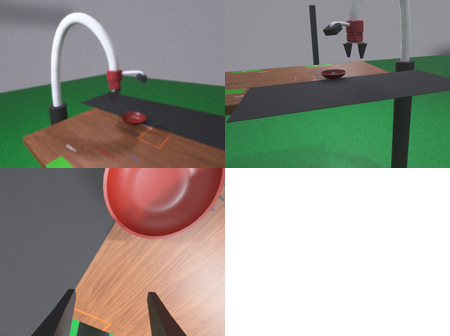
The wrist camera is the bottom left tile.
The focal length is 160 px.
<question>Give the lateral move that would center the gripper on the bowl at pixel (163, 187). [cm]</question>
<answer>From here, 4.8 centimeters to the right.</answer>
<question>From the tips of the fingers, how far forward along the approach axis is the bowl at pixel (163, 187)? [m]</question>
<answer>About 0.068 meters.</answer>
